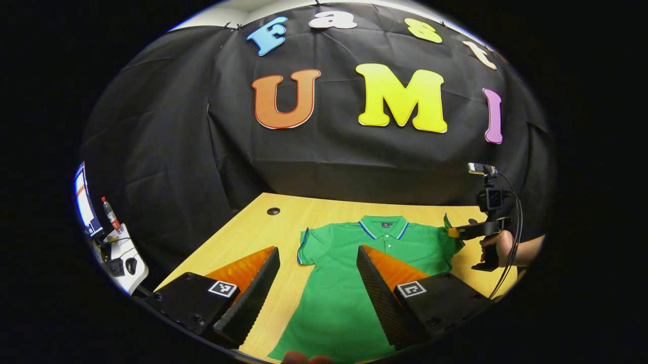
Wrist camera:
Question: Tell me how far into the scene the surface at (x=301, y=174) sits, measured from the camera.
[A] 0.384 meters
[B] 0.133 meters
[C] 0.653 meters
[D] 0.226 meters
Answer: [C]

Question: What's the straight distance from the surface at (x=222, y=136) over to the surface at (x=356, y=89)?
[A] 1.085 meters
[B] 0.341 meters
[C] 0.608 meters
Answer: [C]

Question: The surface at (x=396, y=165) is less than 0.2 meters from camera, true?
[A] Yes
[B] No
Answer: [B]

